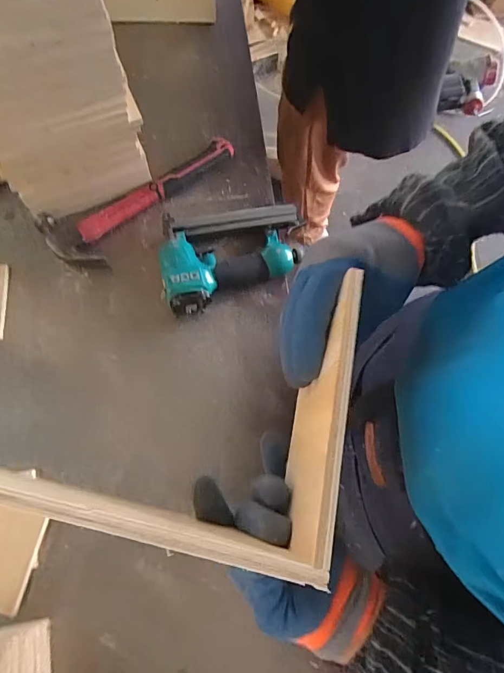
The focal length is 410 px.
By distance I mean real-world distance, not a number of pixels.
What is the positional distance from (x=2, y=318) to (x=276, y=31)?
1.877m

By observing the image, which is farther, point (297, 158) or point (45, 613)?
point (297, 158)

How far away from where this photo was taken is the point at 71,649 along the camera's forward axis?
0.480 m

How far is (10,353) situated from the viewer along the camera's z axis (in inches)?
22.91

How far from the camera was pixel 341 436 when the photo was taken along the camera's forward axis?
0.244 meters

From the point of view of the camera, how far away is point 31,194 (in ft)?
1.956

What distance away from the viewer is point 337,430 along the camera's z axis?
245 mm

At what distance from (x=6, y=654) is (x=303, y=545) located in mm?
365

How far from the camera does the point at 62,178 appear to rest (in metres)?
0.586

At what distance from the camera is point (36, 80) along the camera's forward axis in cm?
45.5

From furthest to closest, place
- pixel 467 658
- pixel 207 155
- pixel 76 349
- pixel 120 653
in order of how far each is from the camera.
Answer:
1. pixel 207 155
2. pixel 76 349
3. pixel 120 653
4. pixel 467 658

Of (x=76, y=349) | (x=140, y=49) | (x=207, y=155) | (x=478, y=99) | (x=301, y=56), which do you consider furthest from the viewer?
(x=478, y=99)

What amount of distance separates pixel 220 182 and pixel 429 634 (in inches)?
25.24

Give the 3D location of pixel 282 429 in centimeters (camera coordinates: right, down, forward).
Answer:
(4.2, 12.8, 57.3)

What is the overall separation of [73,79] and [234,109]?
41.6 cm

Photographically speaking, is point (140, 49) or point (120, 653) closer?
point (120, 653)

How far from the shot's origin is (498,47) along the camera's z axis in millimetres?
1922

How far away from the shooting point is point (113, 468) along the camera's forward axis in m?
0.543

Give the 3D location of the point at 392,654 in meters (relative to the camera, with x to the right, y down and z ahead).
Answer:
(0.101, 0.229, 0.297)

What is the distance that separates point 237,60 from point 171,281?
1.883 ft

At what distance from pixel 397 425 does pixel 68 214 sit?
0.569 m

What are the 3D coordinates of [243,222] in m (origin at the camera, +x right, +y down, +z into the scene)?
(-0.014, -0.178, 0.646)

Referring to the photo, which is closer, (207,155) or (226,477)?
(226,477)
